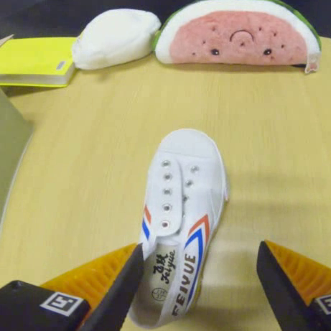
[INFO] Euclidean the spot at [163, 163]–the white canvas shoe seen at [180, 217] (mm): 67
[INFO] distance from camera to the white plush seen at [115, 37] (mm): 356
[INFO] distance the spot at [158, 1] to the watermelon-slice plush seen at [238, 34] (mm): 371
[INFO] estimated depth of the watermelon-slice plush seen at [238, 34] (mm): 294
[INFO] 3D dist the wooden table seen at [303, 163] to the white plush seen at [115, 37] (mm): 394
